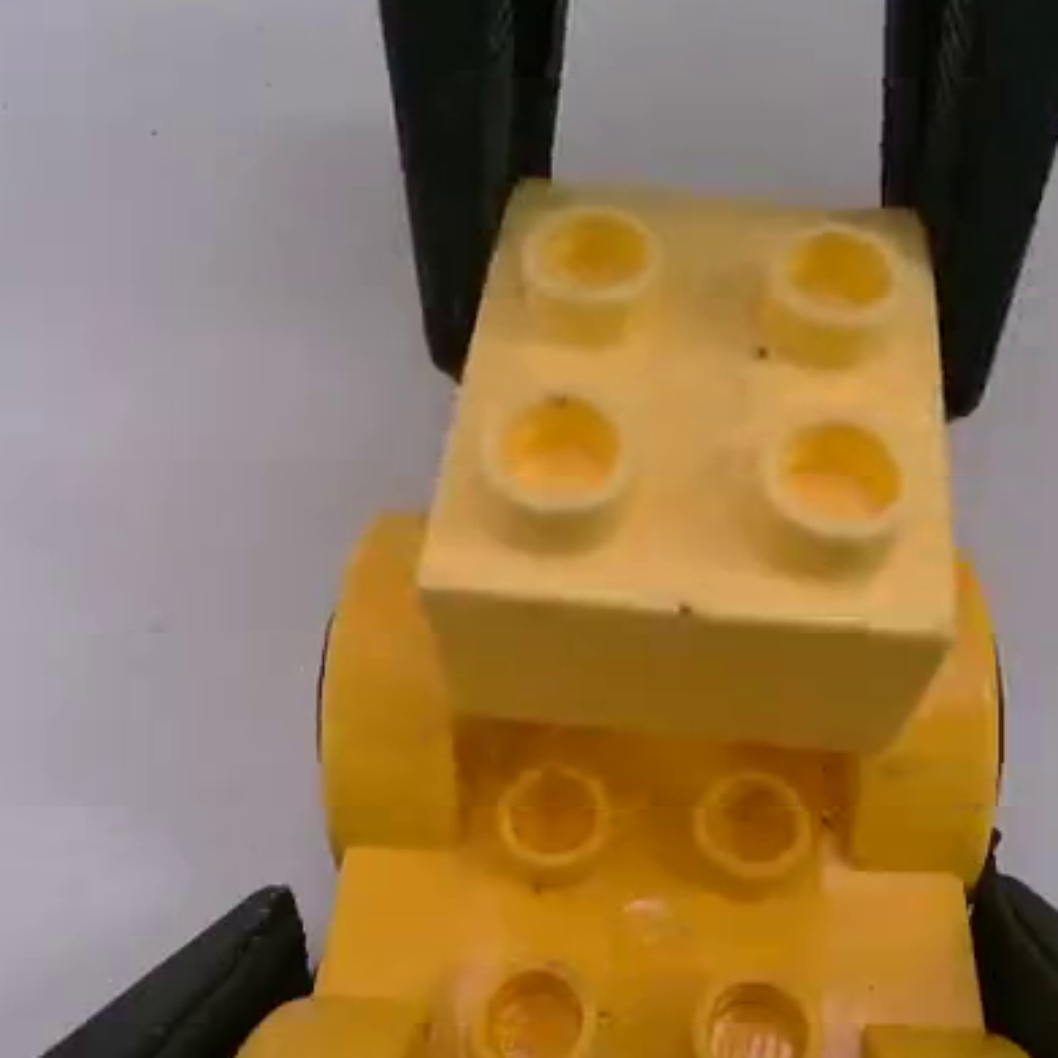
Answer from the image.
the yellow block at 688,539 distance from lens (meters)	0.063
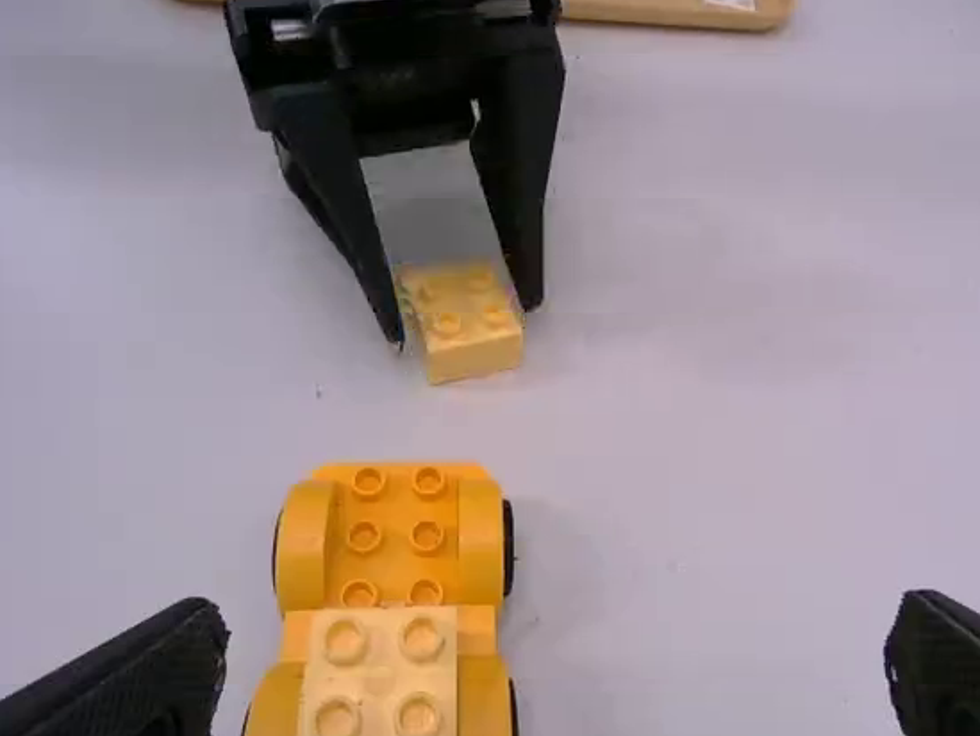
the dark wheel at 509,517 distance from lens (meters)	0.190
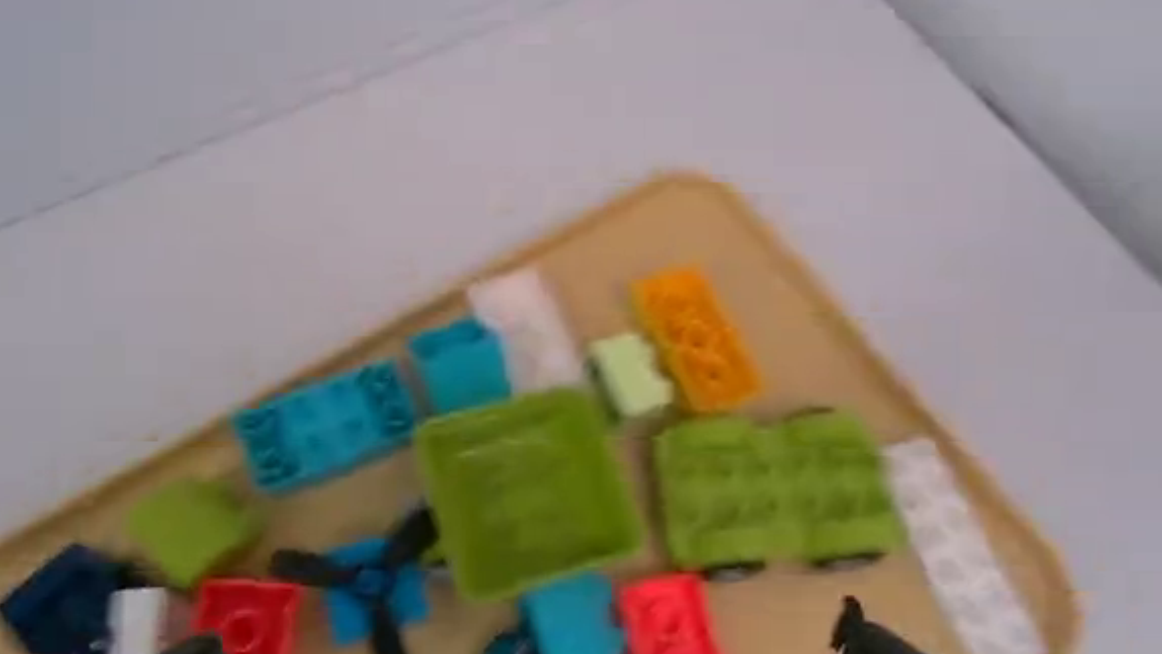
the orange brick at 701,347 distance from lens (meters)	0.332
